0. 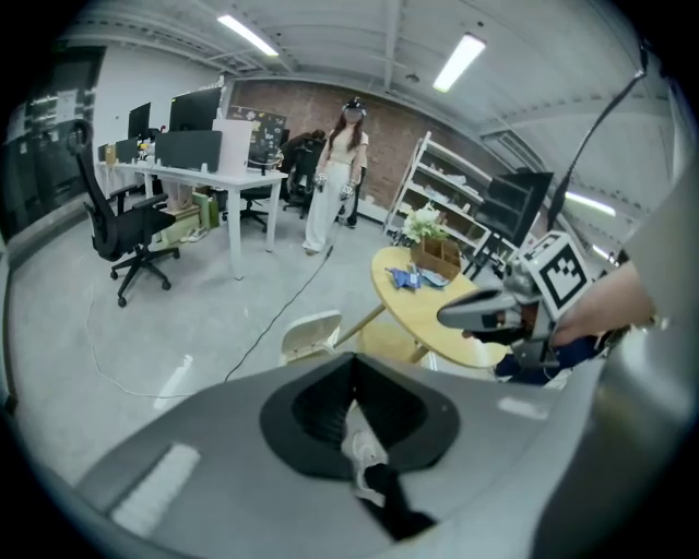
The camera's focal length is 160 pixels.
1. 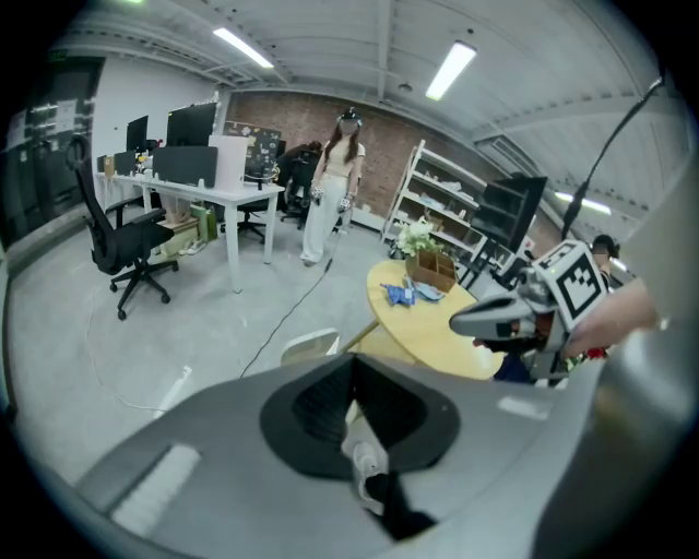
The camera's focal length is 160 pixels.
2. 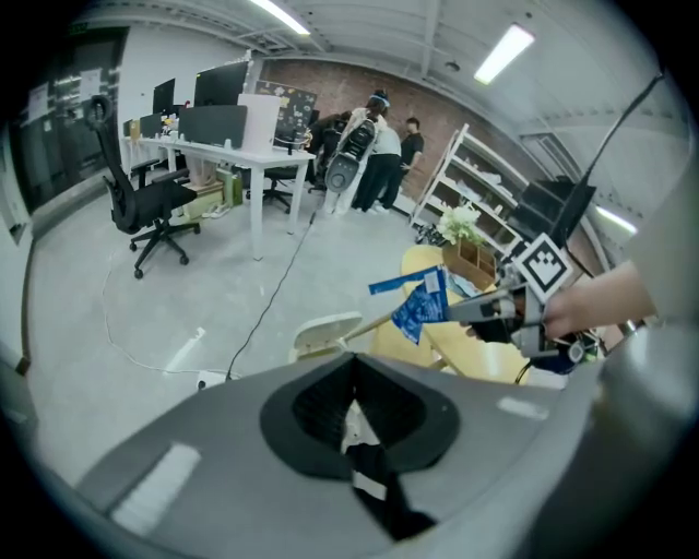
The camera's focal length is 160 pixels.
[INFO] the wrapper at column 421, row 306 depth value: 24 centimetres
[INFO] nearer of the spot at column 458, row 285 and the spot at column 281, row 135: the spot at column 458, row 285
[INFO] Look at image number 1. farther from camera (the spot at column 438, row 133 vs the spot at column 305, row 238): the spot at column 438, row 133
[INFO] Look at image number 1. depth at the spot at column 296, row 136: 286 centimetres
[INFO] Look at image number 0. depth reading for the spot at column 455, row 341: 37 centimetres
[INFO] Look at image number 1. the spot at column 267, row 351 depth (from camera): 89 centimetres
